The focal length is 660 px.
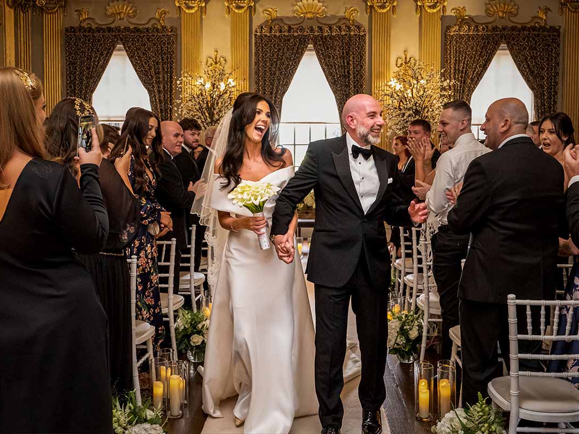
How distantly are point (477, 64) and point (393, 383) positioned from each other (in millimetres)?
8780

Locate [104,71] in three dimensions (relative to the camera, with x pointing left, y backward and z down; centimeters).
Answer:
(360, -1295, -284)

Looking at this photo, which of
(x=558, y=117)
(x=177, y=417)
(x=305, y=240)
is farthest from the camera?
(x=305, y=240)

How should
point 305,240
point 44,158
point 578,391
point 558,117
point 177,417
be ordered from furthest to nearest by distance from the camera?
point 305,240 → point 558,117 → point 177,417 → point 578,391 → point 44,158

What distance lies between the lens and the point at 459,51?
1239 cm

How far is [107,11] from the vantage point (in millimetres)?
12729

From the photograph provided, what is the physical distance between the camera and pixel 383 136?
12.4 meters

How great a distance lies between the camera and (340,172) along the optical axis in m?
3.82

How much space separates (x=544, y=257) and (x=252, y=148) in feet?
6.27

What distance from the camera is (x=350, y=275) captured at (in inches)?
149

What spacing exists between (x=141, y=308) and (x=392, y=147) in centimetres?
831

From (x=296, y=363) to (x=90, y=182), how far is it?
2.15 meters

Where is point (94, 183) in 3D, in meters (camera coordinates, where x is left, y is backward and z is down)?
(0.80, -2.71, -0.14)

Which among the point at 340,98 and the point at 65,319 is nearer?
the point at 65,319

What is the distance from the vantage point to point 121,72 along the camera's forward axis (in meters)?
13.1

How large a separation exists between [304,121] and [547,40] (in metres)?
4.82

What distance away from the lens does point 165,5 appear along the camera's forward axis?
41.9 feet

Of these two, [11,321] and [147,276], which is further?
[147,276]

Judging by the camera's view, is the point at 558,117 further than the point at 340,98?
No

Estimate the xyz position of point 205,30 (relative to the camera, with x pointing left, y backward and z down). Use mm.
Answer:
(1616, -12754, -3583)

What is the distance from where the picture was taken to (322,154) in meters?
3.89

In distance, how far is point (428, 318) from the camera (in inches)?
210

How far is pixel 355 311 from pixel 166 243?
2359 mm
